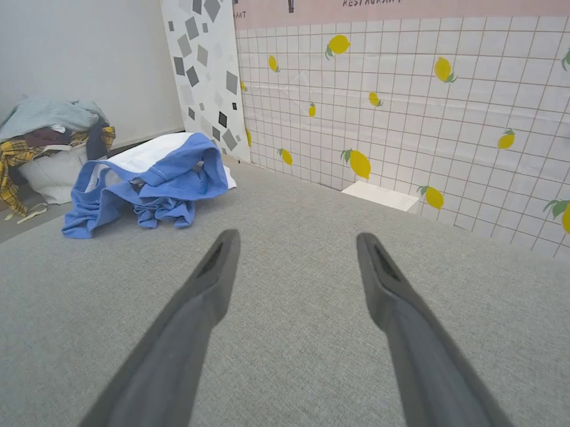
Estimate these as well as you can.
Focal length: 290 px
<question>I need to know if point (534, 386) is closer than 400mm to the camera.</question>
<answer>Yes.</answer>
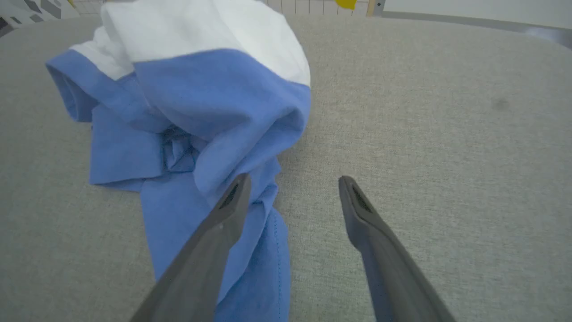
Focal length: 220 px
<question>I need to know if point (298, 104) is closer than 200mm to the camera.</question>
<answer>Yes.</answer>
